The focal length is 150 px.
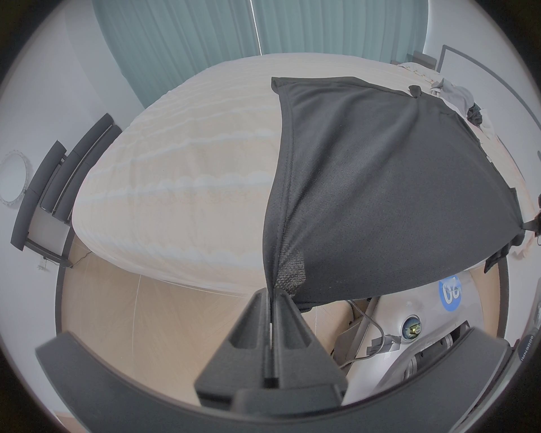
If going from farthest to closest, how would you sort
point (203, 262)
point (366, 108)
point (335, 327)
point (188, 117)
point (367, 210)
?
1. point (335, 327)
2. point (188, 117)
3. point (366, 108)
4. point (203, 262)
5. point (367, 210)

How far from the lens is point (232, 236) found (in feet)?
0.39

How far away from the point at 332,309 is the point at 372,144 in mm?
488

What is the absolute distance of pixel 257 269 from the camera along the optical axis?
113 millimetres

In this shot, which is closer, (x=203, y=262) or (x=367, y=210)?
(x=367, y=210)

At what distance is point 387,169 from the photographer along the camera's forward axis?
0.10 metres

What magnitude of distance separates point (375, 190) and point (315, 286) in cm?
8.9

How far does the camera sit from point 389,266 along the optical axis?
89 mm

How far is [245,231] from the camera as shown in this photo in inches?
4.61

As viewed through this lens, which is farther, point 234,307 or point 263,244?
point 234,307

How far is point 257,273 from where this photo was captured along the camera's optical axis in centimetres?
11.7

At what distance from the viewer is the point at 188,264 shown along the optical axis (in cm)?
12.3

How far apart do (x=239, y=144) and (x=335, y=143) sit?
4.24 inches

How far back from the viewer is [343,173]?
0.11 m

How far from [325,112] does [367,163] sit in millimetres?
108

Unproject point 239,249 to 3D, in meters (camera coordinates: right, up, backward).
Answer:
(-0.024, -0.027, -0.114)

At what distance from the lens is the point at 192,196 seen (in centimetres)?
13.7

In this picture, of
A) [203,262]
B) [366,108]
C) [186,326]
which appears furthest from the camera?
[186,326]

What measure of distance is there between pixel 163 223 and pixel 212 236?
61 mm

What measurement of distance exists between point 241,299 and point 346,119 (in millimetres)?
556

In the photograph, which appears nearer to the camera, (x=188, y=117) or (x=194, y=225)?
(x=194, y=225)

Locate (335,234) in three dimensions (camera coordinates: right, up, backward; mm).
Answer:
(47, -13, -99)

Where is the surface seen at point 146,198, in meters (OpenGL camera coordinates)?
(-0.150, 0.022, -0.145)
